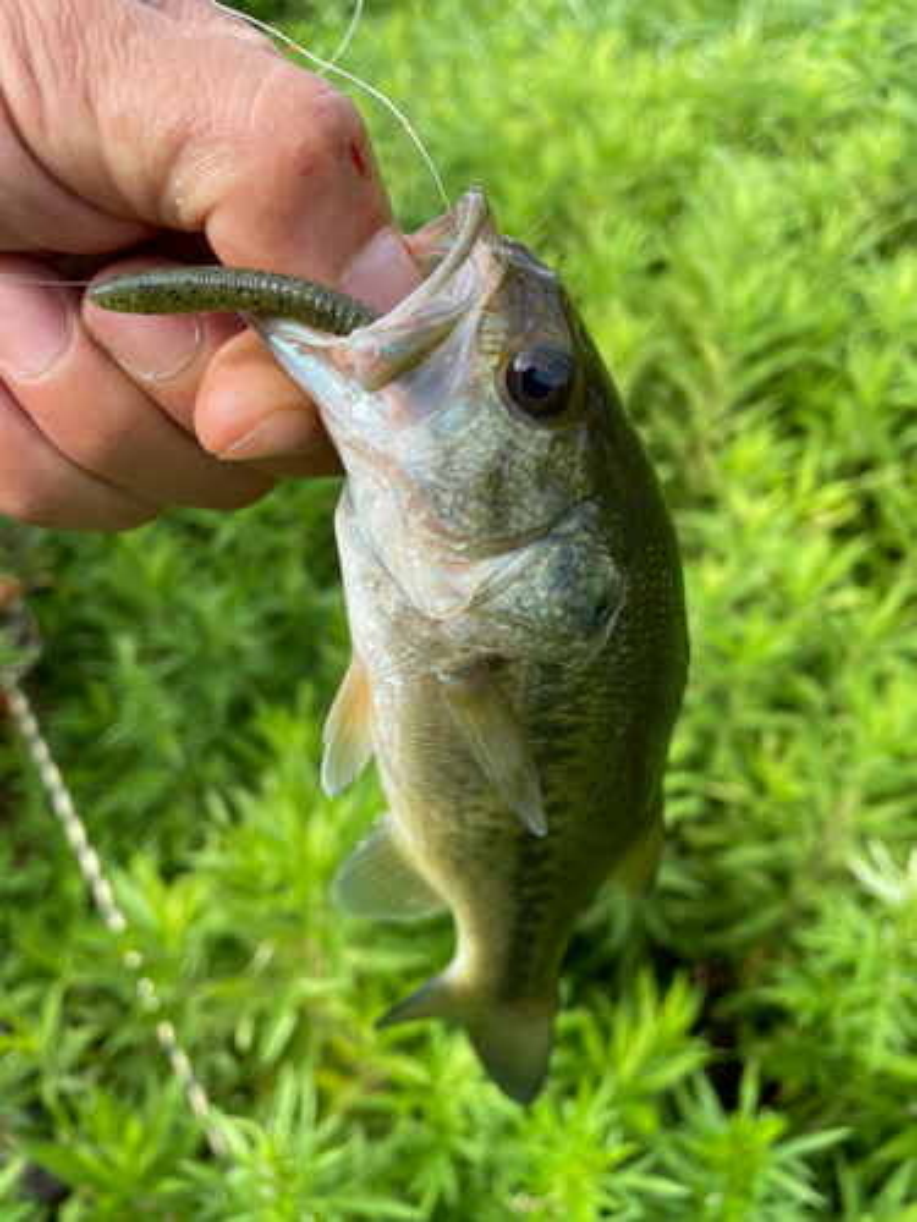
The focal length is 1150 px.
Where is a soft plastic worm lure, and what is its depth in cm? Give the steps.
Pixel: (233, 296)
Endpoints: (99, 284), (372, 311)
Size in the image = √((372 - 99)² + (311 - 284)²) = 274 px
True size ≈ 4.4 cm
Distance from the camera = focal length · true size / size in the image = 1150 · 4.4 / 274 = 18.5 cm
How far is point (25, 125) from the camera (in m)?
0.208
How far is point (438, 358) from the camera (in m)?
0.192
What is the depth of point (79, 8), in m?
0.199
